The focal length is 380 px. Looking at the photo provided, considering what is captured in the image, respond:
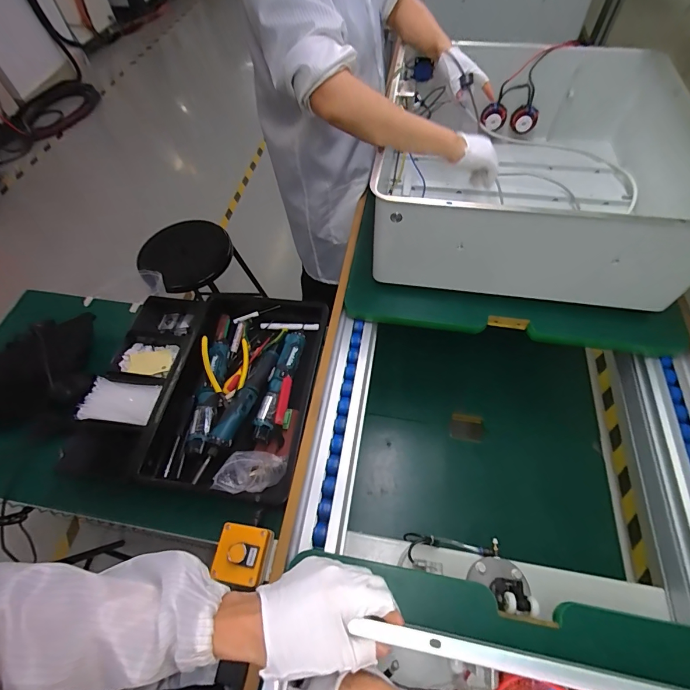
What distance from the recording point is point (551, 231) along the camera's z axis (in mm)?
618

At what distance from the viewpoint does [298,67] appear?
24.13 inches

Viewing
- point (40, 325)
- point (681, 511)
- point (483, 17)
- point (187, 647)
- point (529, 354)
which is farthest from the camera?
point (483, 17)

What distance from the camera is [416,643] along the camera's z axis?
32.2 centimetres

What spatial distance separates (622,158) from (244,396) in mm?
1142

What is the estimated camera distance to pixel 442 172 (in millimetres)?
1049

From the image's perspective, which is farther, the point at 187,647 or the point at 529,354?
the point at 529,354

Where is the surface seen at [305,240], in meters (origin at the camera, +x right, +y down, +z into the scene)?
(-0.120, -0.313, 1.135)

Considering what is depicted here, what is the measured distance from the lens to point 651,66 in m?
0.882

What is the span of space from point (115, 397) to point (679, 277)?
3.585 feet

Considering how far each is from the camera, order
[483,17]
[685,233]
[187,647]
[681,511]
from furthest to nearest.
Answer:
[483,17], [681,511], [685,233], [187,647]

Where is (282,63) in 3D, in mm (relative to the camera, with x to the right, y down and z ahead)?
(-105, -474, 636)

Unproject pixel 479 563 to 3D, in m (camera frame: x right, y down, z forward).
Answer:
(0.234, 0.380, 0.654)

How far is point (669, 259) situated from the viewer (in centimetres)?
63.4

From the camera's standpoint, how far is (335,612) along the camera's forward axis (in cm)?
31.2

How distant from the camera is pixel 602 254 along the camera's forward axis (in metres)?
0.649

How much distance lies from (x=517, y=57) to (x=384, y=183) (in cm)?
41.6

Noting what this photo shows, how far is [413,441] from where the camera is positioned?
1017 mm

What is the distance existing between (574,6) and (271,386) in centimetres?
164.3

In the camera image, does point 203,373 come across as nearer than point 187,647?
No

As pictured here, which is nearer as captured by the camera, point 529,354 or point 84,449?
point 84,449

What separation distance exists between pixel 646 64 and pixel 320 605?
1.267m

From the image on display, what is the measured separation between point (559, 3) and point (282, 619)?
188.6cm
